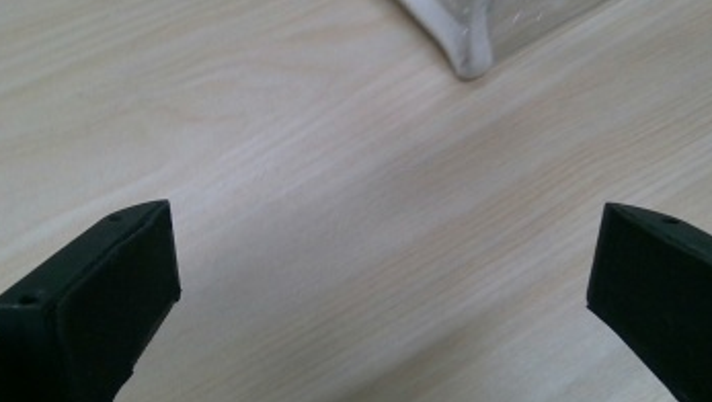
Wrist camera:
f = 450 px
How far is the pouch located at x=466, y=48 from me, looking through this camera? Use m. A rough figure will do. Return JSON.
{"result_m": 0.16}
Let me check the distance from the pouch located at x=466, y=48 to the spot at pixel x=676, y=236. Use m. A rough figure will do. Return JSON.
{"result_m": 0.11}
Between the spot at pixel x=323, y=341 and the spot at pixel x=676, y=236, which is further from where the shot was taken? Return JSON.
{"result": "spot at pixel x=323, y=341"}
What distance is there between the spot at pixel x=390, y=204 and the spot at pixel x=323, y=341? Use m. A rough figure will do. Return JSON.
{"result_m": 0.05}
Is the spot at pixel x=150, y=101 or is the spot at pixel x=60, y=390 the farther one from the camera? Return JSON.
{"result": "spot at pixel x=150, y=101"}
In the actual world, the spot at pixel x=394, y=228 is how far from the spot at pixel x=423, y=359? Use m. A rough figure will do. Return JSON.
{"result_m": 0.04}
